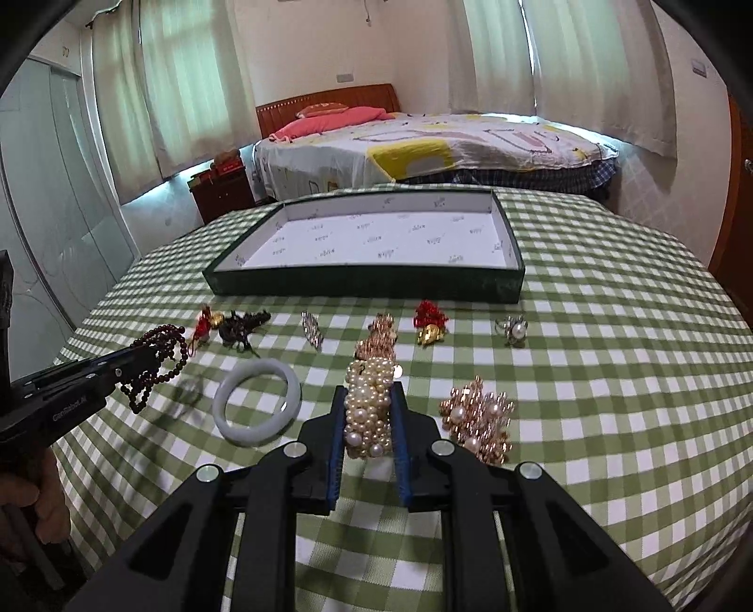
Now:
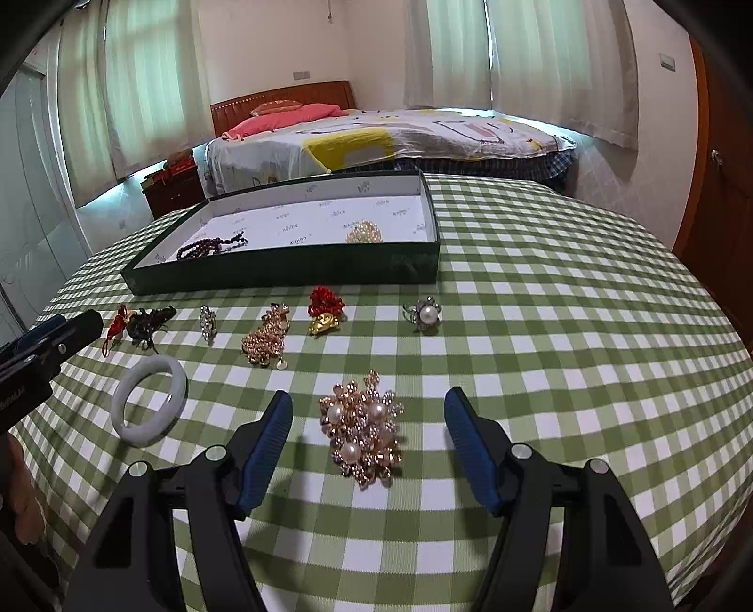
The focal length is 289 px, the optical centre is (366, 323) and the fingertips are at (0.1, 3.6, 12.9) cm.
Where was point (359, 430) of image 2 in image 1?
[479, 426]
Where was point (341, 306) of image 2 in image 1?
[444, 320]
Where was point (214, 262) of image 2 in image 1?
[314, 271]
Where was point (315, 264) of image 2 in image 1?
[414, 281]
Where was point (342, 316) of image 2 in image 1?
[445, 328]
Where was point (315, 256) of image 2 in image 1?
[415, 273]
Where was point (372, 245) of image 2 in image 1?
[469, 268]
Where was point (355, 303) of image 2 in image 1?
[453, 317]
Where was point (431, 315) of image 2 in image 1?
[521, 331]
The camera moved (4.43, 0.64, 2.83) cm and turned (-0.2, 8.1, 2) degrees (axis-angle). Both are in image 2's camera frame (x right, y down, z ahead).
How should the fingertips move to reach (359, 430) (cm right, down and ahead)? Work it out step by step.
In image 1: (479, 426)
Lens distortion: too large to triangulate
Depth by eye ≈ 11.8 cm
Right of the camera ≈ -0.3 cm
Down from the camera ≈ 4.6 cm
Offset = (right, down, depth) − fingertips = (-0.3, 4.6, 11.8) − (0.1, 3.6, 12.9) = (-0.4, 1.0, -1.1) cm
Between the fingers? yes
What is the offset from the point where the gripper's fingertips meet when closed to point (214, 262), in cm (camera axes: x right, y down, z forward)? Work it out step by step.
In image 1: (314, 271)
Lens distortion: too large to triangulate
Depth by eye ≈ 21.6 cm
Right of the camera ≈ -12.8 cm
Down from the camera ≈ -5.1 cm
Offset = (right, down, depth) − fingertips = (-12.8, -5.1, 21.6) − (0.1, 3.6, 12.9) = (-12.9, -8.7, 8.7) cm
Between the fingers? no
